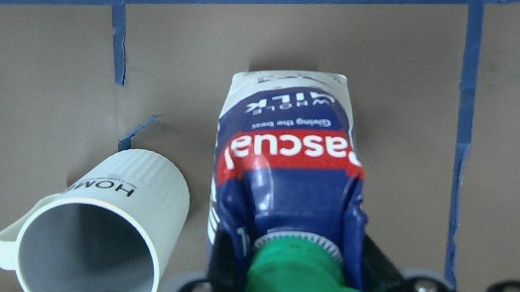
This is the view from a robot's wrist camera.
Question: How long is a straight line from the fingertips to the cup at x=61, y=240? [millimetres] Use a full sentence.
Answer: From the fingertips, the distance to the cup at x=61, y=240 comes to 205 mm.

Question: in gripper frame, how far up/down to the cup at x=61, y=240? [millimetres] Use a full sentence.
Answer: The gripper's vertical error to the cup at x=61, y=240, expressed in its own frame, is 62 mm down.

